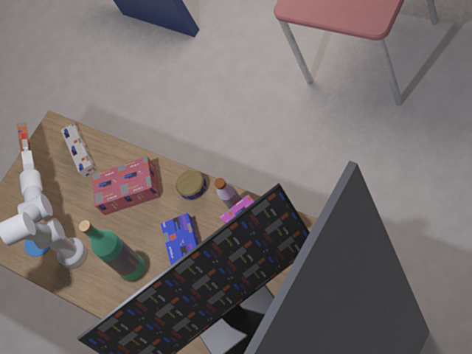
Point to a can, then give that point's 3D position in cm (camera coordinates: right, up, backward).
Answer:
[191,184], at (-12.8, -2.2, -255.1)

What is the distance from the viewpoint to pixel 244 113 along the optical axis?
11.746 feet

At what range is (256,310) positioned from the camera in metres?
2.339

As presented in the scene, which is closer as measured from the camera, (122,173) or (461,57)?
(122,173)

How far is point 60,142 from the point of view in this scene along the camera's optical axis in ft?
9.258

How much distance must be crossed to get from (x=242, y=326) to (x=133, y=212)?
510 millimetres

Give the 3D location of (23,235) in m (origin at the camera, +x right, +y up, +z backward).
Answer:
(-0.537, -0.149, -2.257)

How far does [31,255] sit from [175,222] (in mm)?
475

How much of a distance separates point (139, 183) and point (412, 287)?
1057 mm

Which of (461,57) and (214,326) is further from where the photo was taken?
(461,57)

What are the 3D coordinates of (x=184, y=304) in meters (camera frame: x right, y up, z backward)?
(-0.121, -0.302, -2.104)

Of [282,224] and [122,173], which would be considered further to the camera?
[122,173]

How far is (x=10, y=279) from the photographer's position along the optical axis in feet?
11.729

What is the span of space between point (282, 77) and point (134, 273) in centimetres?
138.5

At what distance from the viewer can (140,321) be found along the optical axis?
2.045 meters

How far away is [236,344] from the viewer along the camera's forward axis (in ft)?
7.595

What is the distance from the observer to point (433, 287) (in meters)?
3.012

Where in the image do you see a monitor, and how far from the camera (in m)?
(209, 287), 2.112 m

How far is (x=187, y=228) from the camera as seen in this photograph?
2.486m
